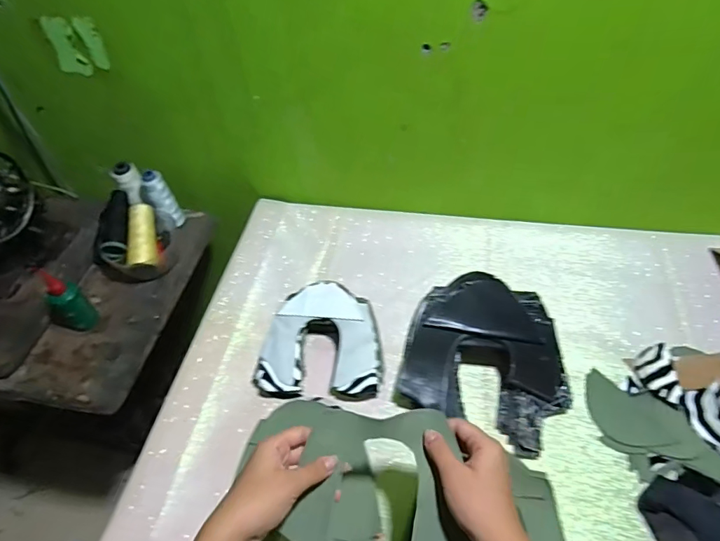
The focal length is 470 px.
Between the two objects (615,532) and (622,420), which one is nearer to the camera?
(615,532)

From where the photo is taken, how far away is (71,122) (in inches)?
32.77

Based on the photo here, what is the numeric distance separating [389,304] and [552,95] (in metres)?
0.366

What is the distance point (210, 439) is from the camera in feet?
1.983

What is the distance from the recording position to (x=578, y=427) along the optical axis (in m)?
0.578

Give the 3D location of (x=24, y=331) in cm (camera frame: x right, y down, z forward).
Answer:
(-50.7, 9.3, 71.2)

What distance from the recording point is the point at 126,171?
0.790 meters

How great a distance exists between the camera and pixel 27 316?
72.6cm

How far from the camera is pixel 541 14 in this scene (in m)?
0.567

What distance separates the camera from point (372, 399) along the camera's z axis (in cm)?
62.4

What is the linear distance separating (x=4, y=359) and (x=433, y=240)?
2.174 ft

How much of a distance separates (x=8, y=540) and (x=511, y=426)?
1377mm

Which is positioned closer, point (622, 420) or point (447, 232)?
point (622, 420)

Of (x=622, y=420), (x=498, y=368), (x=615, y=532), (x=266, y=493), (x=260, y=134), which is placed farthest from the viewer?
(x=260, y=134)

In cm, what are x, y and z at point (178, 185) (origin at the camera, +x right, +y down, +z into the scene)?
(-34.8, -16.4, 90.5)

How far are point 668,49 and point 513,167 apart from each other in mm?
240

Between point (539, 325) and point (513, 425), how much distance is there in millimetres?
124

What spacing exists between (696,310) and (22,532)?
5.243 feet

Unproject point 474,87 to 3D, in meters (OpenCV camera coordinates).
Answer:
(0.153, -0.245, 0.630)

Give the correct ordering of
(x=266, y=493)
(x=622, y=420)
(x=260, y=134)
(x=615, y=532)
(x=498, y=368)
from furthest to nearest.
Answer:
(x=260, y=134) → (x=498, y=368) → (x=622, y=420) → (x=615, y=532) → (x=266, y=493)

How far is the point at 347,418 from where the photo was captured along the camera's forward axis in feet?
1.803

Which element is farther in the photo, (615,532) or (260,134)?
(260,134)

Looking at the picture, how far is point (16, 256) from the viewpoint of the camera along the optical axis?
0.788 metres
